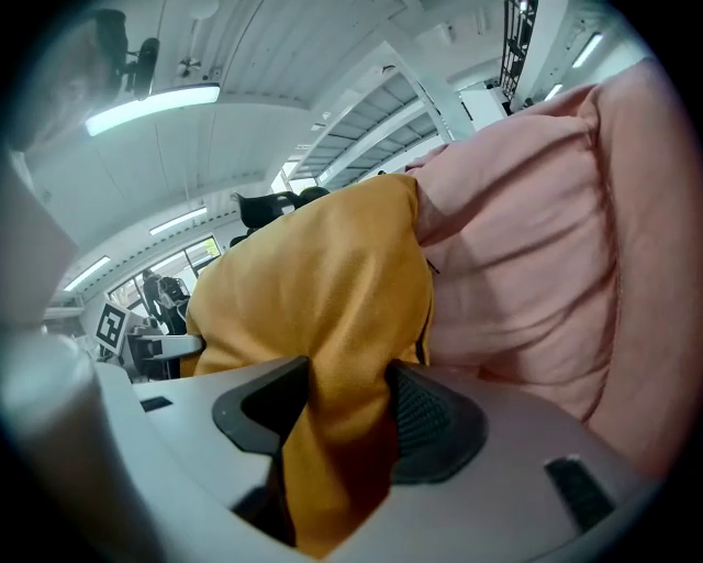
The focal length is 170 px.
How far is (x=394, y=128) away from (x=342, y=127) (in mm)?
653

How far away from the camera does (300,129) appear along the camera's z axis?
2.124 metres

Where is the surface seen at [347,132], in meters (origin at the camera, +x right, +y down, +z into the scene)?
(-0.047, -1.591, 1.470)

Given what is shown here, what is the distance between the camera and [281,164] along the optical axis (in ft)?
9.046

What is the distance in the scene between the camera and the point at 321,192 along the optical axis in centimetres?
73.0

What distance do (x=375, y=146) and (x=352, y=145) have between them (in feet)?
2.778

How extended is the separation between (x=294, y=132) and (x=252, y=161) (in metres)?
1.001

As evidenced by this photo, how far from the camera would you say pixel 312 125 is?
84.39 inches

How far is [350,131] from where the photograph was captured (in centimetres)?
146.8

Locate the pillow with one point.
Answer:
[320,298]

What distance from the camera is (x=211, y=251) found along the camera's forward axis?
3.906 metres

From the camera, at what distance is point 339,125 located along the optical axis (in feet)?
4.253

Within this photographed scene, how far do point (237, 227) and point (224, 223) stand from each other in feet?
1.302

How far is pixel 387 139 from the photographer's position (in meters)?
1.130

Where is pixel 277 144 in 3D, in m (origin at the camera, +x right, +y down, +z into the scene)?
(-1.338, -2.392, 2.348)
